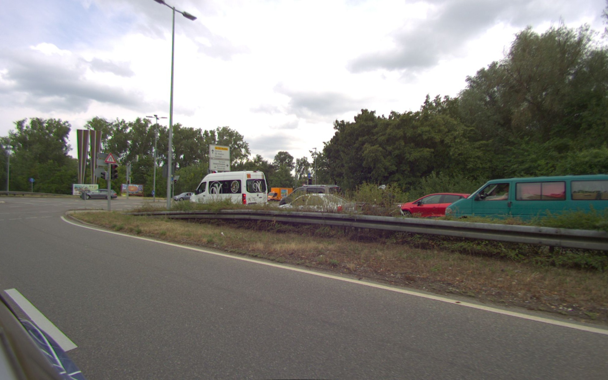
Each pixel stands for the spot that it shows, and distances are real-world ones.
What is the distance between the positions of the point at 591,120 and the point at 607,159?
21.6ft

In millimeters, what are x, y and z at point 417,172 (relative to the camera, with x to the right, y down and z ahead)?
(12209, -1636, 32619)

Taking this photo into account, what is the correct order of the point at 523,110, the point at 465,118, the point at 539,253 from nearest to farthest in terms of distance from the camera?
1. the point at 539,253
2. the point at 523,110
3. the point at 465,118

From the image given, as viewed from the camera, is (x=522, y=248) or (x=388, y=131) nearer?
(x=522, y=248)

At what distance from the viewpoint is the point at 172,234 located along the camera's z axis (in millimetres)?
9589

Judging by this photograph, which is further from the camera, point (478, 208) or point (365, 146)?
point (365, 146)

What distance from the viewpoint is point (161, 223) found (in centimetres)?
1397

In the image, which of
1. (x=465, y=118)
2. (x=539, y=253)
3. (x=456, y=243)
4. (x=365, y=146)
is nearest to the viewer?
(x=539, y=253)

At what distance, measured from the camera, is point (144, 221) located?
14.7m

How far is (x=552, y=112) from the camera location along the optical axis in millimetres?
31434

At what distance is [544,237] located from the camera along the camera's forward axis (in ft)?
17.5

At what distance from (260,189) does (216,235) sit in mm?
8540

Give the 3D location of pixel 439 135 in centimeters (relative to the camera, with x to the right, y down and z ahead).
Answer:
(1367, -505, 3082)

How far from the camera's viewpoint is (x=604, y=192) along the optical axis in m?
7.91

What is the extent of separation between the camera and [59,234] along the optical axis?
11077 mm

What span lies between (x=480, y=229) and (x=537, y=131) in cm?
3921

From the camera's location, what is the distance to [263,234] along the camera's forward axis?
10.0 meters

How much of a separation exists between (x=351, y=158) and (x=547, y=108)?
18.9m

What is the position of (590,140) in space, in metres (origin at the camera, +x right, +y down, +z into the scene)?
(20.52, -3.30, 22.25)

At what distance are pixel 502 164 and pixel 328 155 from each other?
24123 mm

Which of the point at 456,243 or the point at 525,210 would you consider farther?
the point at 525,210

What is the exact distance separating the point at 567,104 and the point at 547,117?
3.13 m

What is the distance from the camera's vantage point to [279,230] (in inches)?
374
